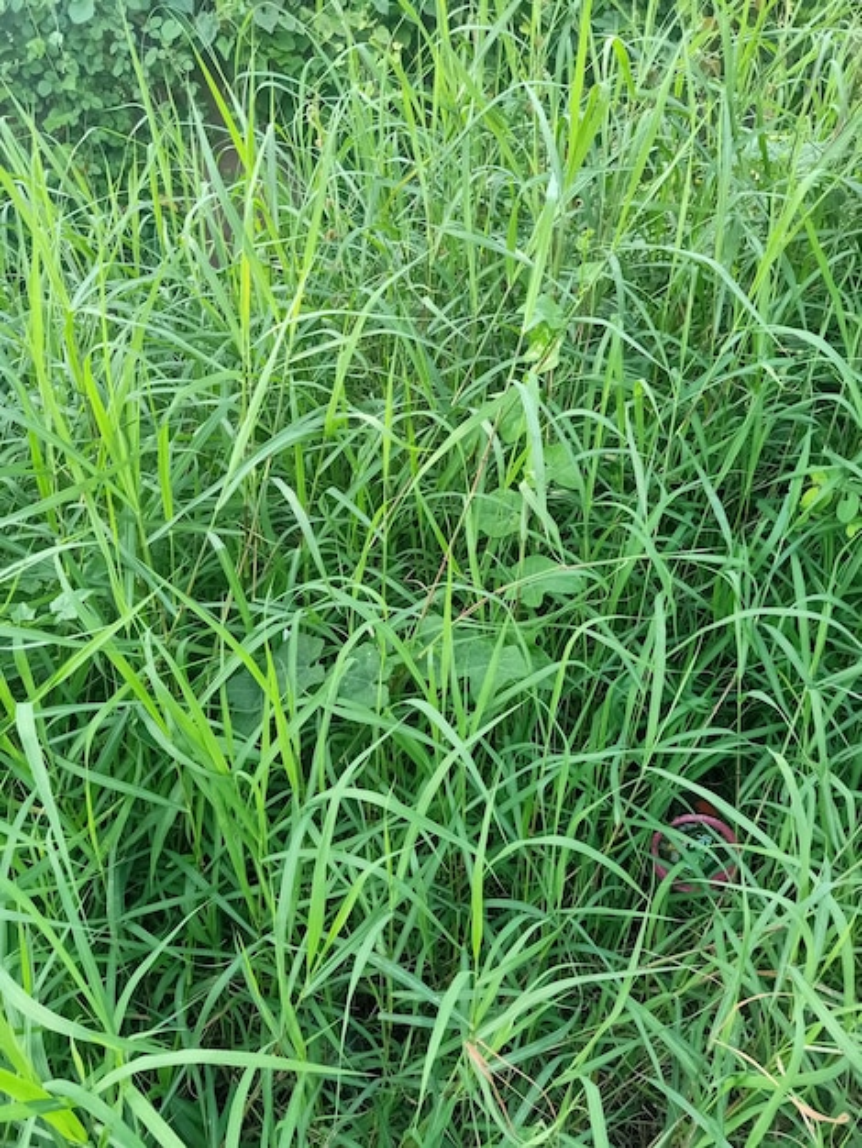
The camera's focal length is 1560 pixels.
From where the picture was taken, the broad green leaf @ [285, 675] is about 2.04 metres away.
The width across the red object in grass works out to 0.11 metres.
The red object in grass has a depth from the camera of 2.13 metres.
